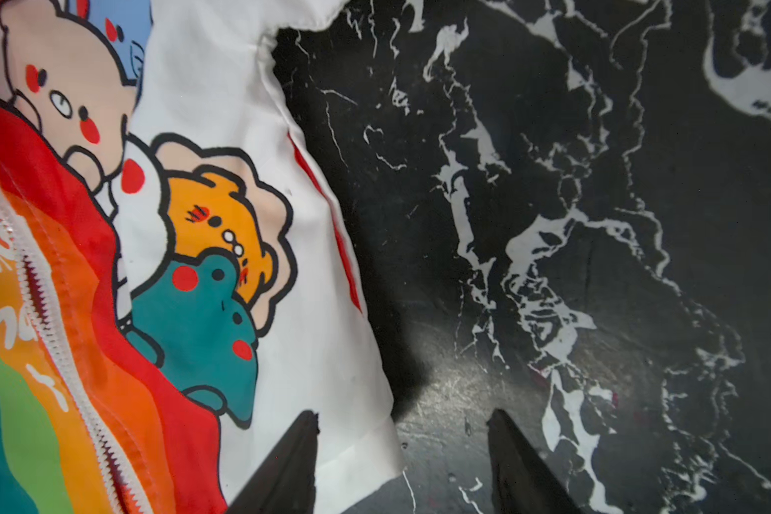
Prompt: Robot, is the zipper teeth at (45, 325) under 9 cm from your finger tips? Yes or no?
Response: no

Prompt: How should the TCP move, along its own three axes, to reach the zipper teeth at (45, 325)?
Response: 19.5 cm left, then 3.2 cm down, then 7.6 cm forward

